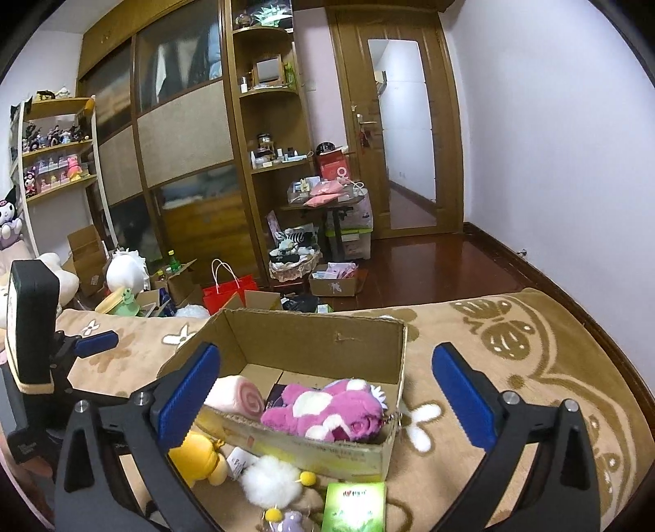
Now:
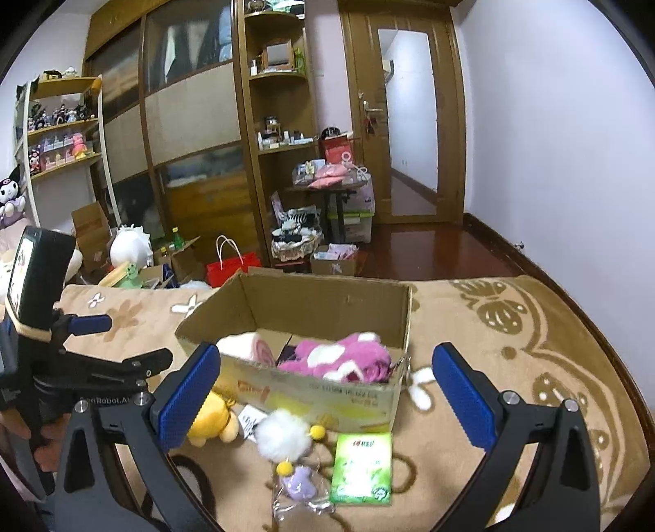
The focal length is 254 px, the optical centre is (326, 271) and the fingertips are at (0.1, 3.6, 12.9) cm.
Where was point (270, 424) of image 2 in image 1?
[257, 473]
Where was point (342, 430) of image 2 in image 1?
[334, 476]
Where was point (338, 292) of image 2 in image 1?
[328, 330]
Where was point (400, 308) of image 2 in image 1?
[395, 345]
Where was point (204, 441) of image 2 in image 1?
[193, 483]
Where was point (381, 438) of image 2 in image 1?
[373, 487]
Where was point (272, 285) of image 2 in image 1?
[259, 322]
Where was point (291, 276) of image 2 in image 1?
[277, 312]
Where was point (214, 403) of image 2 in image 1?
[202, 443]
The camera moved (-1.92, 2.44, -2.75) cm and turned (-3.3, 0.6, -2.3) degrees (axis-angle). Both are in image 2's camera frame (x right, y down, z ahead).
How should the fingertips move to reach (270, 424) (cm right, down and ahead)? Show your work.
In image 1: (257, 473)
Lens distortion: too large to triangulate
Depth ≈ 21.1 cm
Right of the camera ≈ -5.4 cm
Down from the camera ≈ 14.9 cm
Offset = (right, down, depth) - fingertips = (-5.4, 14.9, 21.1) - (0.1, 3.6, 12.9) = (-5.5, 11.3, 8.2) cm
Is that point where the fingertips would close? no
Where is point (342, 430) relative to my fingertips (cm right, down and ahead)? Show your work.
In image 1: (334, 476)
Lens distortion: too large to triangulate
Depth ≈ 22.8 cm
Right of the camera ≈ 1.7 cm
Down from the camera ≈ 16.7 cm
Offset = (right, down, depth) - fingertips = (1.7, 16.7, 22.8) - (0.1, 3.6, 12.9) = (1.6, 13.1, 9.9) cm
Is that point where the fingertips would close? no
